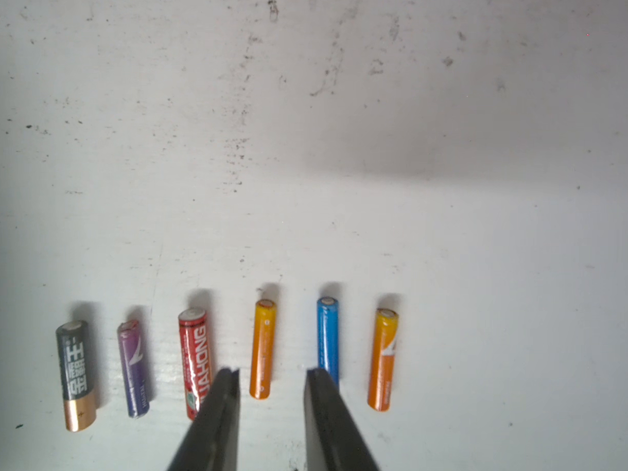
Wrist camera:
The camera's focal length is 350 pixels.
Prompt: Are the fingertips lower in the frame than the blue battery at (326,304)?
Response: Yes.

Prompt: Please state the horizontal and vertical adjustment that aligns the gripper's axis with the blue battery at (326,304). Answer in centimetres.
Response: Move 2.8 centimetres right and 2.6 centimetres down.

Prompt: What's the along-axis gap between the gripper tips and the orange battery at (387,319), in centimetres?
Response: 5.3 centimetres ahead.

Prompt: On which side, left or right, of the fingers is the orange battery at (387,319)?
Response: Right.

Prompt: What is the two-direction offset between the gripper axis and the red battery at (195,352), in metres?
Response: The gripper should go 0.032 metres left and 0.045 metres down.

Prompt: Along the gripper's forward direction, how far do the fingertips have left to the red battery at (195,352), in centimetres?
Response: 4.9 centimetres along the approach axis.

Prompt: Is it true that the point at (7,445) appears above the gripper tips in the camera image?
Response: No.

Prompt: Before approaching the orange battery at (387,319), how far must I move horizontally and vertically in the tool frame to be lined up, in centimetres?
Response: You'd move 5.5 centimetres right and 3.0 centimetres down.

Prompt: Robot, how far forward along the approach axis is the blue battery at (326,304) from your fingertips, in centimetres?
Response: 5.8 centimetres along the approach axis.

